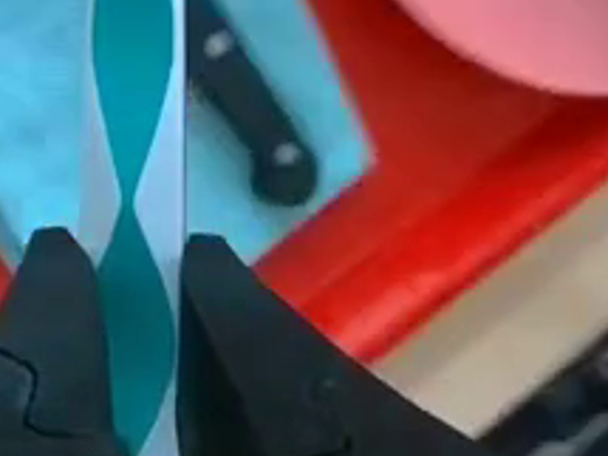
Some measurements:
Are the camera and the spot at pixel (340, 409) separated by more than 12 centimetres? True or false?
False.
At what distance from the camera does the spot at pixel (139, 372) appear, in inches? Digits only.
3.7
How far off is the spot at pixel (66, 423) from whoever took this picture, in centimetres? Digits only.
6.3
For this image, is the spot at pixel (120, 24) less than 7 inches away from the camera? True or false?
True.
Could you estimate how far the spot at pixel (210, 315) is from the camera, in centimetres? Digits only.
8.5
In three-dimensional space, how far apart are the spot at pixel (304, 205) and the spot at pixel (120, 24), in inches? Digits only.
7.9
